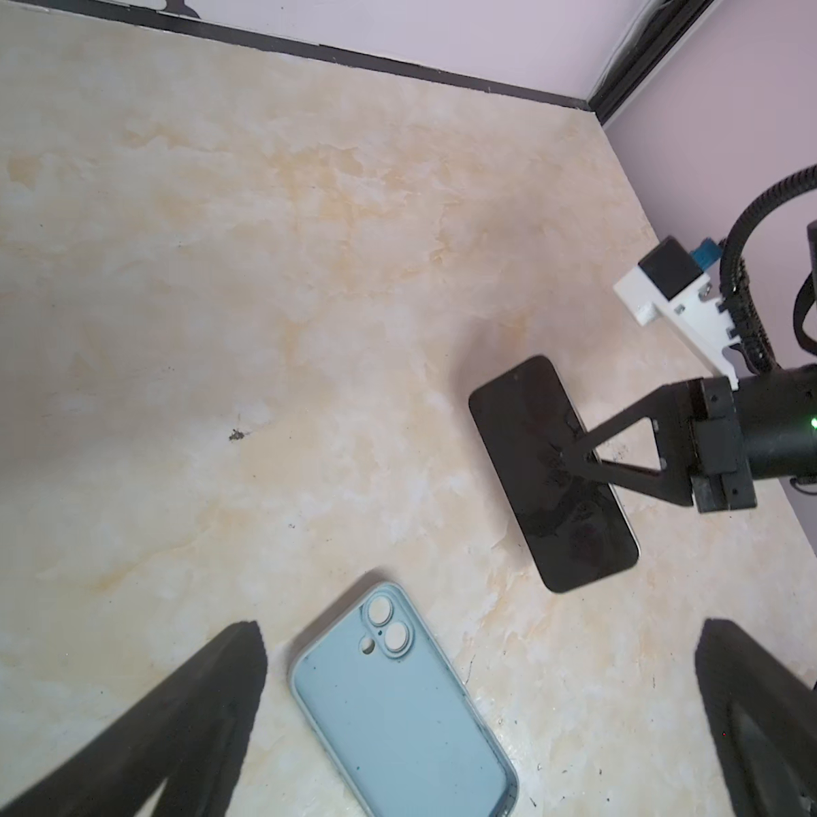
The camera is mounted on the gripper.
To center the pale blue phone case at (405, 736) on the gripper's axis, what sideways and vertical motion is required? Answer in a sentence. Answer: Depth aside, aligning with the pale blue phone case needs a move of 41mm to the left and 197mm down.
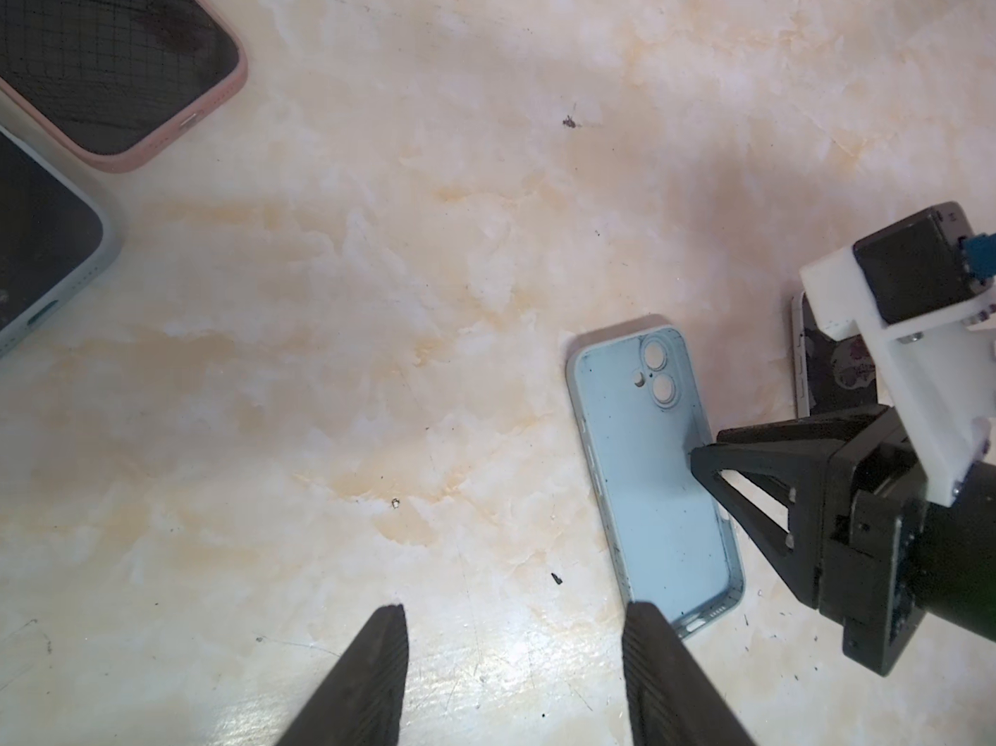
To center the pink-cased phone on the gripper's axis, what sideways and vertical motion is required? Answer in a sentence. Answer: Depth aside, aligning with the pink-cased phone needs a move of 143mm to the left and 72mm up.
